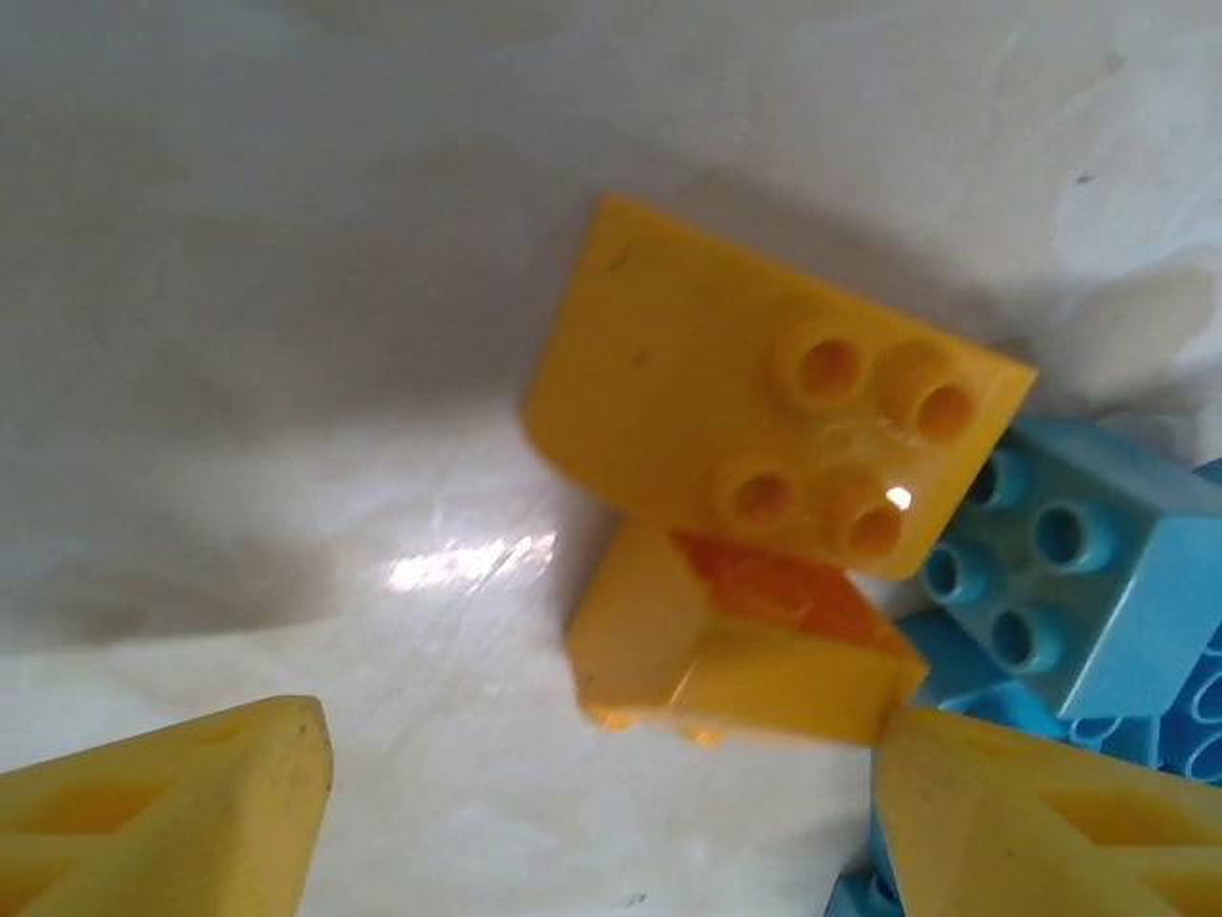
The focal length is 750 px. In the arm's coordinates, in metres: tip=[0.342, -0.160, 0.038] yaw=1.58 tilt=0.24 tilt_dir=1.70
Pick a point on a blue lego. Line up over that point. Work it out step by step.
Blue lego: pixel (1041, 574)
Where the gripper would land: (588, 689)
Gap right in the picture ~ 0.061 m
Gap up in the picture ~ 0.015 m
Picture right, in the arm's axes = (cos(yaw), sin(yaw)) = (cos(1.58), sin(1.58)) = (-0.009, 1.000)
Picture up, in the arm's axes = (-sin(yaw), cos(yaw)) = (-1.000, -0.009)
Move = gap right * picture right + gap up * picture up = 0.061 * (-0.009, 1.000) + 0.015 * (-1.000, -0.009) = (-0.016, 0.061) m
New position = tip + move = (0.342, -0.160) + (-0.016, 0.061) = (0.326, -0.099) m
Distance to move = sqrt((-0.016)**2 + 0.061**2) = 0.063 m
Lined up before moving (within 0.02 m)? 0.063 >= 0.02, so no
